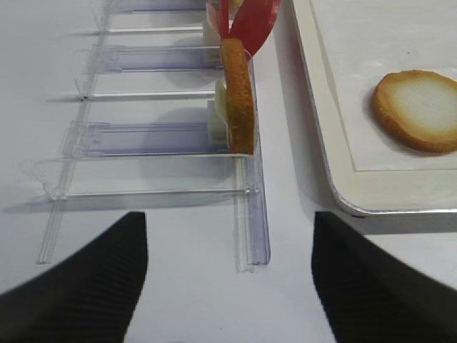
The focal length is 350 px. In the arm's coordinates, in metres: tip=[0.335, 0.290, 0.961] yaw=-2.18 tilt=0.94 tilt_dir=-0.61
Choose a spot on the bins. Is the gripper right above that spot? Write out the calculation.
Bins: at (153, 139)
Going straight down, the gripper lands at: (227, 311)
Gap right in the image ≈ -0.072 m
Gap up in the image ≈ 0.155 m
Image right, in the arm's axes = (cos(yaw), sin(yaw)) = (cos(-2.18), sin(-2.18)) = (-0.572, -0.820)
Image up, in the arm's axes = (-sin(yaw), cos(yaw)) = (0.820, -0.572)
Move = gap right * image right + gap up * image up = -0.072 * (-0.572, -0.820) + 0.155 * (0.820, -0.572) = (0.168, -0.030) m
Target = tip + move = (0.335, 0.290) + (0.168, -0.030) = (0.503, 0.260) m
Length of the move = sqrt(0.168^2 + (-0.030)^2) = 0.171 m
Lined up (within 0.02 m)? 0.171 >= 0.02, so no
